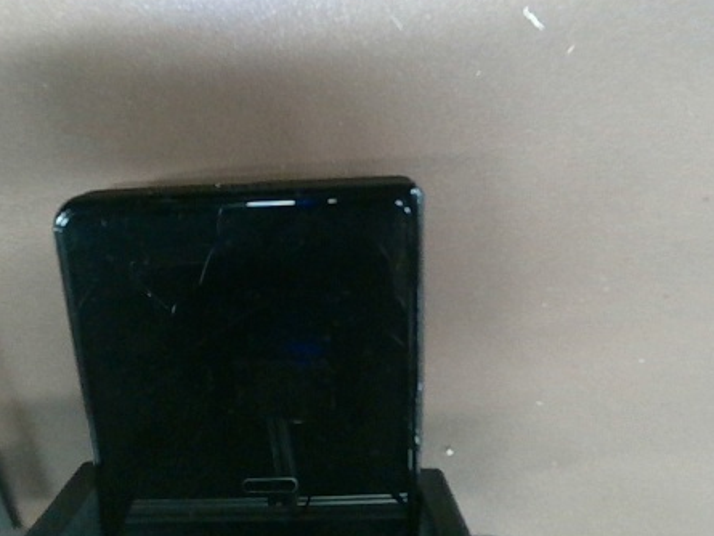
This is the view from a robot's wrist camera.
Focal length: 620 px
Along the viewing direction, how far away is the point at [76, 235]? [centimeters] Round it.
I'd say 12 cm.
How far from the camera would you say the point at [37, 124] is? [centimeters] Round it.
13 cm, roughly.
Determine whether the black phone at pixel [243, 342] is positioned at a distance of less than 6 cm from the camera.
no
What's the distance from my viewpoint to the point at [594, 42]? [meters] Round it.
It's 0.14 m away.
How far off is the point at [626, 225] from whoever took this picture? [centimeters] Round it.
That's 15 cm.
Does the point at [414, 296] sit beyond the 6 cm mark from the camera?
yes
